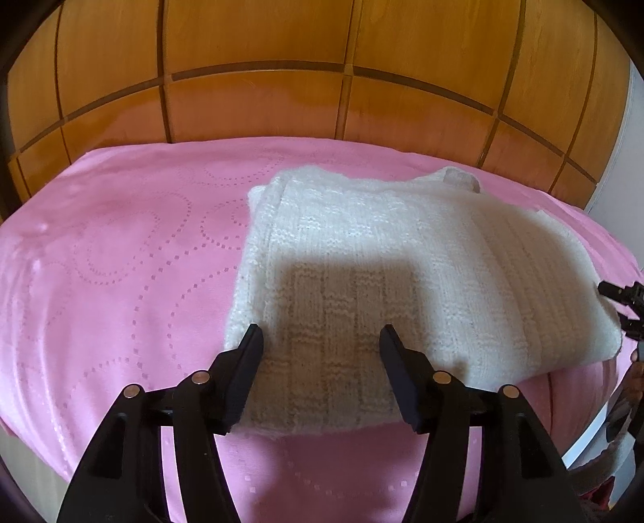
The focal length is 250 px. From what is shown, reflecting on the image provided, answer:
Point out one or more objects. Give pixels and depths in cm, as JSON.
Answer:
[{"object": "white knitted garment", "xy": [382, 274], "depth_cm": 15.1}, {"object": "pink patterned cloth", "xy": [120, 281], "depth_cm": 17.5}, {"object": "glossy wooden panelled wall", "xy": [322, 81], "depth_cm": 39.5}]

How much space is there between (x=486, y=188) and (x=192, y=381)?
561 mm

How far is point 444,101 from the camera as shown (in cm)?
42.1

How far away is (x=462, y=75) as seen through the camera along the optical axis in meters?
0.364

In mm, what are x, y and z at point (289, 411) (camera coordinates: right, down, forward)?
(-17, 71, 103)

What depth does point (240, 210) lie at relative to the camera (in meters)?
0.259

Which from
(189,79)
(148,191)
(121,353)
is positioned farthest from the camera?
(189,79)

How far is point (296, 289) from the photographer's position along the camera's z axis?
138 mm

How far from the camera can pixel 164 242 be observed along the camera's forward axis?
0.215 metres

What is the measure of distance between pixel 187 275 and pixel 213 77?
0.443 meters

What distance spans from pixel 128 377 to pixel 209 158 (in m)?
0.364

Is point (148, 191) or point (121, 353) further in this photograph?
point (148, 191)

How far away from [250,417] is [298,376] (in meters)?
0.032

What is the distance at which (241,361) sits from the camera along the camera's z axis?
0.281ft

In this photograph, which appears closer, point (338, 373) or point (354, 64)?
point (338, 373)

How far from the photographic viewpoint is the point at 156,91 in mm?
342

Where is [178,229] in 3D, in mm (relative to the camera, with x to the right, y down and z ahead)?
(-159, -40, 231)

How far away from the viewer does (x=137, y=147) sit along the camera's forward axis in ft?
1.305
